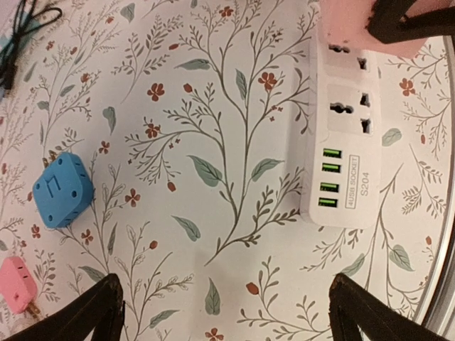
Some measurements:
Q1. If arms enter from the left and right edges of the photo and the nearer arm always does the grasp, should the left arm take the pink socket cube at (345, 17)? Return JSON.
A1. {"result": "no"}

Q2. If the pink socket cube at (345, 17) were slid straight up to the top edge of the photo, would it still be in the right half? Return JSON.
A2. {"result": "yes"}

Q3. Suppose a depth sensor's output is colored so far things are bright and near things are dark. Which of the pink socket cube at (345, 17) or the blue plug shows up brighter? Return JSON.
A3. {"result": "the blue plug"}

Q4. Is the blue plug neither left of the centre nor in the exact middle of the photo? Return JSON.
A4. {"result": "no"}

